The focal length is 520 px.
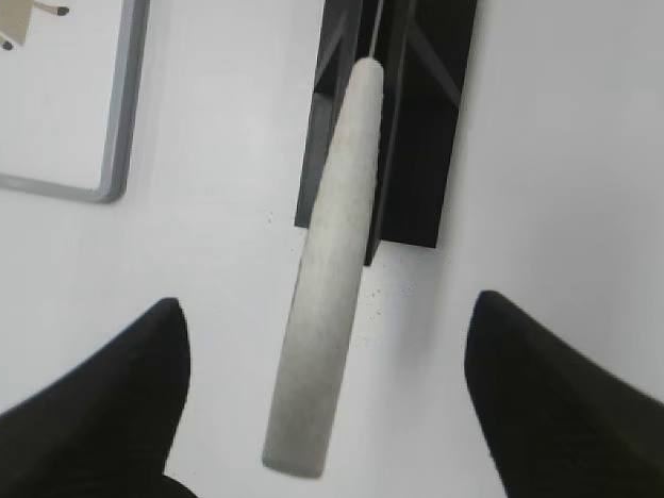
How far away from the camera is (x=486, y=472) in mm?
294

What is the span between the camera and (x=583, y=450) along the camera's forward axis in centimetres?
7.3

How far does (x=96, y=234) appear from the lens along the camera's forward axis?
1.004ft

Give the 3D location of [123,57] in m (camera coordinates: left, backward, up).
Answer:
(0.114, -0.285, 0.105)

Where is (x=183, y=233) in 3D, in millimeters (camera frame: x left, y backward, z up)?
(85, -300, 9)

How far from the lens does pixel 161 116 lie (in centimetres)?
29.3

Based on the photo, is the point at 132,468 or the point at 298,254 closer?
the point at 132,468

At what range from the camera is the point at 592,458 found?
71 mm

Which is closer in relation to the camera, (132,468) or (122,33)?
(132,468)

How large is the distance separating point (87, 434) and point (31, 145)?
0.28 m

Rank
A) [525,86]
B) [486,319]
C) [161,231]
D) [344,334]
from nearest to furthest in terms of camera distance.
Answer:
[486,319], [344,334], [525,86], [161,231]

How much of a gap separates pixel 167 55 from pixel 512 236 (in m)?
0.21

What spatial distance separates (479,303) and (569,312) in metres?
0.19

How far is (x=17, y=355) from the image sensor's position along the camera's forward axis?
1.054ft

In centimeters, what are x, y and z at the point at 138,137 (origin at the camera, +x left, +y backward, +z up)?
(11.0, -29.6, 6.3)

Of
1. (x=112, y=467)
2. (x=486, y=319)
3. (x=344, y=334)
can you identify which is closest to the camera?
(x=112, y=467)

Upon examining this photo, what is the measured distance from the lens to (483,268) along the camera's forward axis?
0.924 feet

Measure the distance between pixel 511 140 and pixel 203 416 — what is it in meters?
0.23

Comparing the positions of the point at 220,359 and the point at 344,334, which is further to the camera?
the point at 220,359

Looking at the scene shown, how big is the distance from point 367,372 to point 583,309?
4.73 inches

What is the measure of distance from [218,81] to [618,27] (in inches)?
8.22

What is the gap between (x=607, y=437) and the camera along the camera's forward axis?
0.07 meters

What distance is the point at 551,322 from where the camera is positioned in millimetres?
281
